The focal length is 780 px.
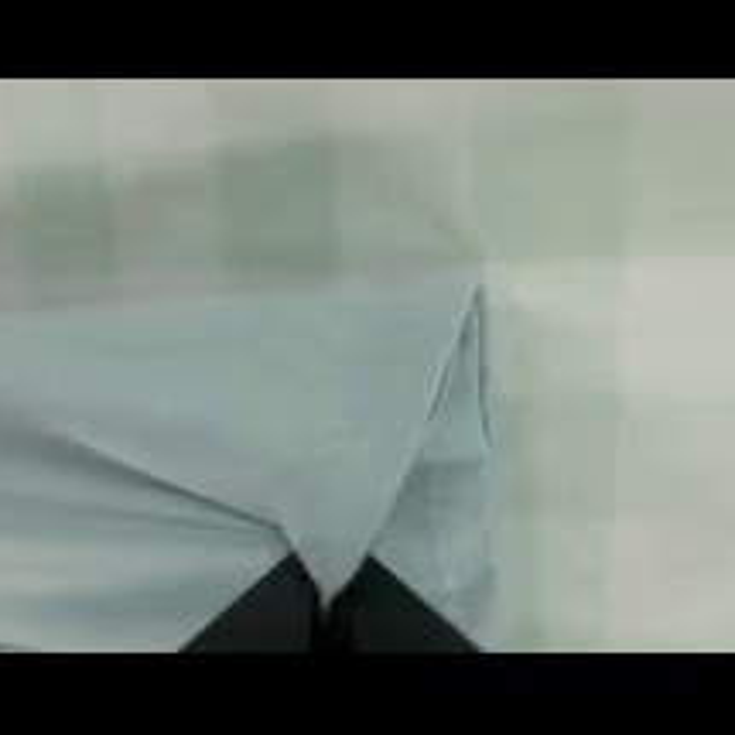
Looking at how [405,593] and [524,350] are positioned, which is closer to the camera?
[405,593]

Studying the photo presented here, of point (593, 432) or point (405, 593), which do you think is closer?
point (405, 593)

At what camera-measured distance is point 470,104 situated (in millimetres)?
223

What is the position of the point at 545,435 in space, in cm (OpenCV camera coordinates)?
(5.4, 2.1, 24.2)

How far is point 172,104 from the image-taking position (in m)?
0.25

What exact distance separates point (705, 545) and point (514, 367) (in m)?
0.08

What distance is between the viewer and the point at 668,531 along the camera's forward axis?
0.783ft

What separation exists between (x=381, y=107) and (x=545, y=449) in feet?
0.37

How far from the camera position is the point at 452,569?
0.842 ft

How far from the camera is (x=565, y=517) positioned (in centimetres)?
24.8

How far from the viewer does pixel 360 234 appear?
9.55 inches

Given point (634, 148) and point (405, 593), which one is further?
point (634, 148)

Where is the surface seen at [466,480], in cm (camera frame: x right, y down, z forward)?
(3.1, 3.6, 25.0)

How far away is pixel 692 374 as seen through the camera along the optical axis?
8.85 inches

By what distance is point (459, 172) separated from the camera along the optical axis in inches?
9.01

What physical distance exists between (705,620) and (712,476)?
0.05 m

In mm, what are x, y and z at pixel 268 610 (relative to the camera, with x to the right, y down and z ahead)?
(-19, 46, 144)

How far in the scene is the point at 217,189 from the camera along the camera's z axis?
0.25m

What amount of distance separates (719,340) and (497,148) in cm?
8.0

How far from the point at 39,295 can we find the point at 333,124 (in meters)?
0.13

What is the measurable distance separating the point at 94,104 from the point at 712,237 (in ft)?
0.63
